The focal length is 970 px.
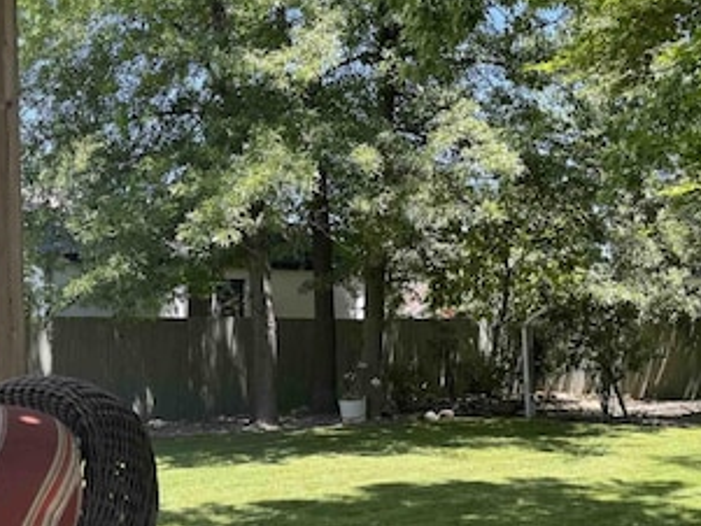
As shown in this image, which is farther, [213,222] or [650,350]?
[650,350]

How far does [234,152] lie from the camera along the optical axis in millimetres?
12276

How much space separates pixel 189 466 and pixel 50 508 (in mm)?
9093

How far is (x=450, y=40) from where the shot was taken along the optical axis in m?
5.07

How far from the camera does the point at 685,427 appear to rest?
1332 cm

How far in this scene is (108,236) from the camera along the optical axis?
1198 cm

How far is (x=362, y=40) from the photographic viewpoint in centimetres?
1329

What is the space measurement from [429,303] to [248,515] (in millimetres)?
7738

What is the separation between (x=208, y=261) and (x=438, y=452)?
4318mm

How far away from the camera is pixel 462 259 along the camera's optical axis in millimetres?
13981

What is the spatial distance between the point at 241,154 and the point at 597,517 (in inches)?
266

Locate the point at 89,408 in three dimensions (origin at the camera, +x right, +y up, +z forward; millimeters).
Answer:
(-488, -278, 1891)

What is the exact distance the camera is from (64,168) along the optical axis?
12129mm

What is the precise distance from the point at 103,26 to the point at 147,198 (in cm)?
216

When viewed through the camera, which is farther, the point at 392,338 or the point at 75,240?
the point at 392,338

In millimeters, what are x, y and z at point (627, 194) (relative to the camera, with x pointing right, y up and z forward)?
(3876, 961, 13361)

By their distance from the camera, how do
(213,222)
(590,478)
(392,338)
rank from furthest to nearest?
(392,338), (213,222), (590,478)

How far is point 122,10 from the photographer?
12.2 m

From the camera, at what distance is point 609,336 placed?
14.7 m

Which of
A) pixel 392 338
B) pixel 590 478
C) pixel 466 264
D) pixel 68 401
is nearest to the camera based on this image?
pixel 68 401

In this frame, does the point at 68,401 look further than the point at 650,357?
No

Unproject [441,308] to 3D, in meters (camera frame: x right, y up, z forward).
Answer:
(1.42, -0.71, 15.00)

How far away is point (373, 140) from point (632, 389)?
799 centimetres
